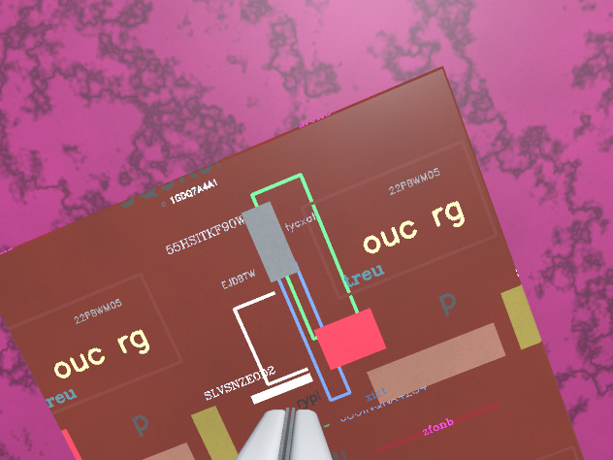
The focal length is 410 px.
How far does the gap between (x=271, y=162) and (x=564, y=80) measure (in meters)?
0.10

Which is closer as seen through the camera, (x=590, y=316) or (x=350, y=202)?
(x=350, y=202)

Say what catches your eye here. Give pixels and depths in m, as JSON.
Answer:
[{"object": "box", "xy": [296, 303], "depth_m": 0.120}]

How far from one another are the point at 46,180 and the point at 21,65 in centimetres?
3.8

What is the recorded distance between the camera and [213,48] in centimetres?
13.3

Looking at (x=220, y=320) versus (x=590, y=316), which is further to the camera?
(x=590, y=316)

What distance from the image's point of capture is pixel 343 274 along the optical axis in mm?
119

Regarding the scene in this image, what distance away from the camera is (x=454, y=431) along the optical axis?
0.12 meters

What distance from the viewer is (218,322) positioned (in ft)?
0.40

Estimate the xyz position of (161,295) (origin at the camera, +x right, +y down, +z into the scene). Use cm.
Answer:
(-4.2, 1.9, 12.0)

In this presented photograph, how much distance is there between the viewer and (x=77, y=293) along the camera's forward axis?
0.12 meters

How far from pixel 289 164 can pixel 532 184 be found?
0.277 feet

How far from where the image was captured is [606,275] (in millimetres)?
142

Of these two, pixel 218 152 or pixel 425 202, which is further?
pixel 218 152

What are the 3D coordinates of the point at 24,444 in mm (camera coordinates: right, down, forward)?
(-103, 78, 150)

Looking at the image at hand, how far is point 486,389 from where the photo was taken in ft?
0.40

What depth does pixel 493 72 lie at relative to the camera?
0.439ft

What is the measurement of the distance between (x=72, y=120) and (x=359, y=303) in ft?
0.36
